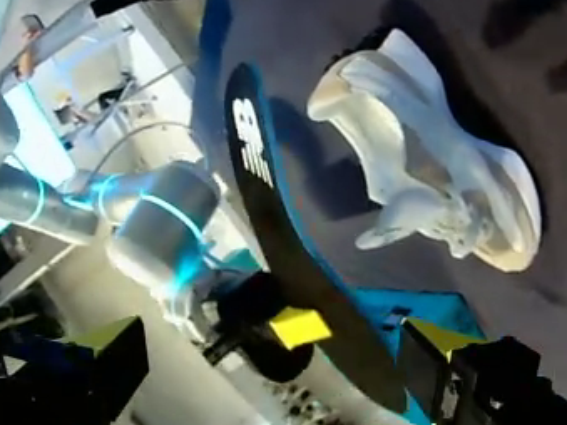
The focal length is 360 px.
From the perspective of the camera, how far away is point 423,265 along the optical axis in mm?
534

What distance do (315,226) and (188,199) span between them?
37.7 centimetres

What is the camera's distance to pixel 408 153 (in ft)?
0.883

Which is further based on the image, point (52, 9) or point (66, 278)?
point (66, 278)

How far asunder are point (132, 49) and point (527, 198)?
11.779 feet

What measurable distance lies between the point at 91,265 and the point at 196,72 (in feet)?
20.495

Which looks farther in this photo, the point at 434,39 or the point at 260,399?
the point at 260,399

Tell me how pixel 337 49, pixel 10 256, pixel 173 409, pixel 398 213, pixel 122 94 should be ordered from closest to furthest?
pixel 398 213
pixel 337 49
pixel 122 94
pixel 10 256
pixel 173 409

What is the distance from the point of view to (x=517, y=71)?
0.775ft

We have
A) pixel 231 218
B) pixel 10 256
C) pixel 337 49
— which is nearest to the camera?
pixel 337 49

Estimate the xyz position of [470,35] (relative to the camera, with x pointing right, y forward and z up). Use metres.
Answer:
(0.166, 0.251, 0.151)

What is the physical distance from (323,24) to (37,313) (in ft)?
23.607

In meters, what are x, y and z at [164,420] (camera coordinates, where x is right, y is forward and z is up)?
(-2.295, 5.864, -4.164)

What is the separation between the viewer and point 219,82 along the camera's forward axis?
69.3cm

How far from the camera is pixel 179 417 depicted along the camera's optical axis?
19.578 ft

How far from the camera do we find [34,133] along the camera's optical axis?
5.247 ft

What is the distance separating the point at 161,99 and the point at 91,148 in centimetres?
105.3

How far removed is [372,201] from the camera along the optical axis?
0.544 m

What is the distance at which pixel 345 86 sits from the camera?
0.292 meters

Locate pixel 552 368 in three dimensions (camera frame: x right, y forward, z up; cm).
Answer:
(42.0, 39.4, -25.2)

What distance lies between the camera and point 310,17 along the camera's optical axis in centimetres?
38.6

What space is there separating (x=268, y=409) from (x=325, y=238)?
20.524ft
